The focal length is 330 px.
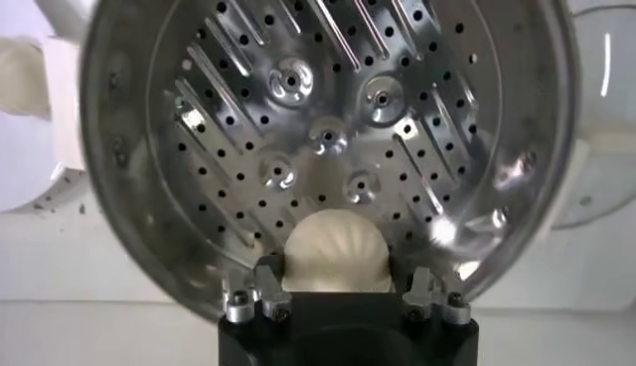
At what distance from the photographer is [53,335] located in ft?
1.484

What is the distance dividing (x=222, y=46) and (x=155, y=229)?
0.451ft

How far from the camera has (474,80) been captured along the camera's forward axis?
0.246 metres

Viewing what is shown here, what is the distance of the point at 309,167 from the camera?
10.49 inches

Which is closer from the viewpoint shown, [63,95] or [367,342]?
[367,342]

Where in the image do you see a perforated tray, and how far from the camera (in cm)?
(328, 129), 25.5 cm

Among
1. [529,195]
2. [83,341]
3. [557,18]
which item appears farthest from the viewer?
[83,341]

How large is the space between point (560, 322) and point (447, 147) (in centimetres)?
45.9

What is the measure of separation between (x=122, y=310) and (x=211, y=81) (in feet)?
1.376

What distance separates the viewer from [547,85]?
0.198 meters

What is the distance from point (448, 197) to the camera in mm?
280

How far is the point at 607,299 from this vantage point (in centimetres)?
54.6

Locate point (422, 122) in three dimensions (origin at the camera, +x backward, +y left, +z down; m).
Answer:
(-0.255, -0.080, -0.048)

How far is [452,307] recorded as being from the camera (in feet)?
0.488

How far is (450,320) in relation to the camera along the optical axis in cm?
14.7

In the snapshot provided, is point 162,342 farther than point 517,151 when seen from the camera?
Yes

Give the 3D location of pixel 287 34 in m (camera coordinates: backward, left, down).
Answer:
(-0.229, 0.024, -0.106)

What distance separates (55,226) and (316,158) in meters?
0.405
